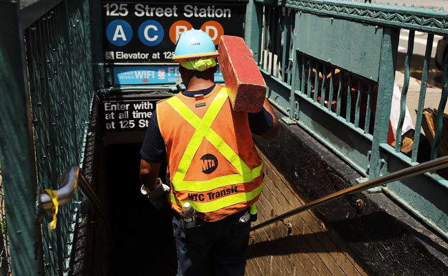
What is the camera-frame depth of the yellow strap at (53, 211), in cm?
184.8
